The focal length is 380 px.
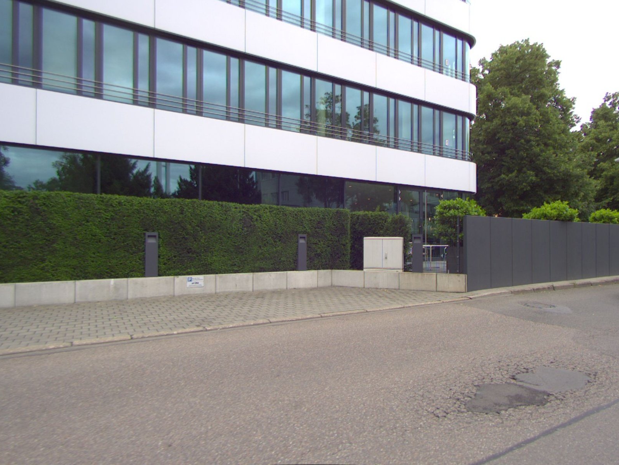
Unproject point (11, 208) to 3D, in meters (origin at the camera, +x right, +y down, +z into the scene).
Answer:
(-5.94, -0.46, 7.70)

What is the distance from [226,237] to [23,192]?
4.26 meters

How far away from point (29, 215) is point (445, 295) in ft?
29.7

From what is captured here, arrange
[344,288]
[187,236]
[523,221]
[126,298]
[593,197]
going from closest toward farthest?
[126,298]
[187,236]
[344,288]
[523,221]
[593,197]

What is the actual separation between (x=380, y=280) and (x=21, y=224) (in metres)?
8.42

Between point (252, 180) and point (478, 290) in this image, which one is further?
point (252, 180)

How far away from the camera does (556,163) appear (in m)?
24.7

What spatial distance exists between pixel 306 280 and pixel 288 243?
115 cm

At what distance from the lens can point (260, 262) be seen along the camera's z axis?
33.7 feet

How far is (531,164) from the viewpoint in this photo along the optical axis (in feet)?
92.0

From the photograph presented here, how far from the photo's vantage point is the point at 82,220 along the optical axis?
8174mm

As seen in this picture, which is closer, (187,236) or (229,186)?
(187,236)

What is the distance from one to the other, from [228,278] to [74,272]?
333cm

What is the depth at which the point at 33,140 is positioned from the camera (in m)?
9.49

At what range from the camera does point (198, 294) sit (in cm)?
906

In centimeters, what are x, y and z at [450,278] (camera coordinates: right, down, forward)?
(373, 115, 996)

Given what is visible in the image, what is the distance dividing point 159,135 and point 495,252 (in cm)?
1000

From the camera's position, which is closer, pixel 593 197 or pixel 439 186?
pixel 439 186

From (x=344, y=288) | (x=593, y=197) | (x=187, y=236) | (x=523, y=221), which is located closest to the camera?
(x=187, y=236)

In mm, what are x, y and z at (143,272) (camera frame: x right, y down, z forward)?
(-3794, 868, 8767)

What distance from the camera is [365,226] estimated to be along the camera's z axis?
11888mm

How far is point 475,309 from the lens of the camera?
764cm

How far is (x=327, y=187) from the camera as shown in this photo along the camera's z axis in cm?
3708
